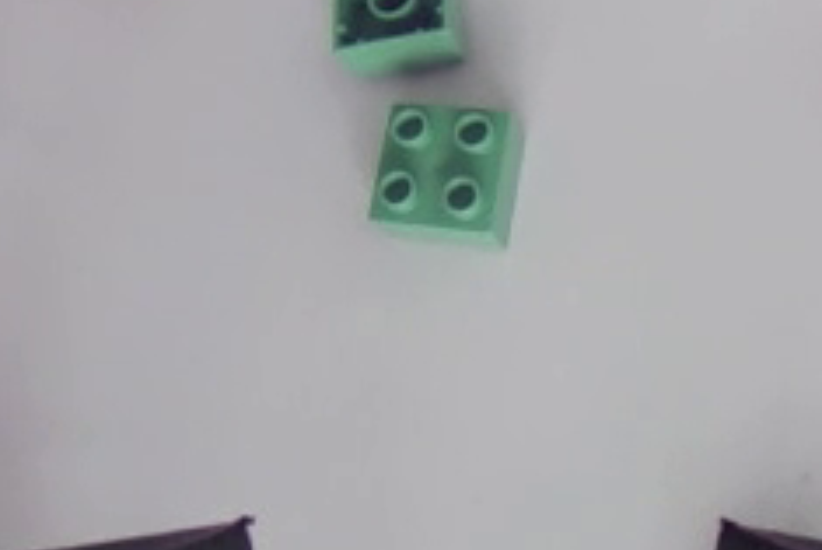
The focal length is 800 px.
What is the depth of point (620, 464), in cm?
19.0
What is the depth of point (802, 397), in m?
0.18
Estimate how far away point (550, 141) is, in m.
0.20
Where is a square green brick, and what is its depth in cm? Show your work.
Location: (442, 197)
Edge pixels: (381, 159), (516, 183)
Size in the image = sqrt((516 - 381)^2 + (183 - 159)^2) = 137 px
Physical size ≈ 3.3 cm
Depth = focal length * physical size / size in the image = 800 * 3.3 / 137 = 19.3 cm
